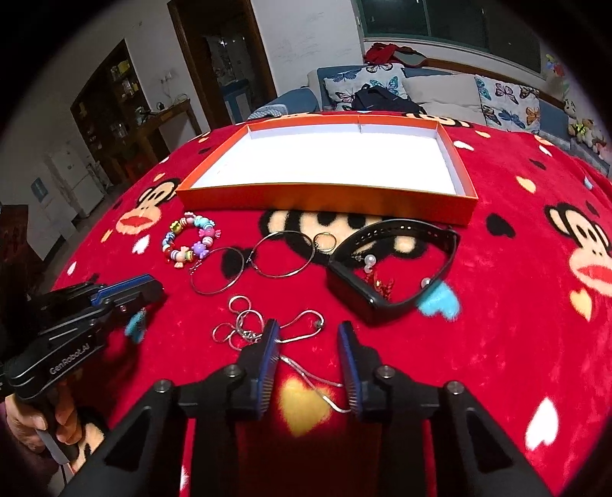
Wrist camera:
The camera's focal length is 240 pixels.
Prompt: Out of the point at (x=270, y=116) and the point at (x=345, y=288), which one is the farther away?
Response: The point at (x=270, y=116) is the farther one.

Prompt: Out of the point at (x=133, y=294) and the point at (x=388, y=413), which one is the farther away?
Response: The point at (x=133, y=294) is the farther one.

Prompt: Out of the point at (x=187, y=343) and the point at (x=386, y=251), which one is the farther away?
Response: The point at (x=386, y=251) is the farther one.

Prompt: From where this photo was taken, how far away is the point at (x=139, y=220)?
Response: 275 mm or so.

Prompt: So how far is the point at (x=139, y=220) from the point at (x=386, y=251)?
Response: The distance is about 325 mm.

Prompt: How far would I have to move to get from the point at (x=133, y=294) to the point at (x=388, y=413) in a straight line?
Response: I'd say 169 mm.

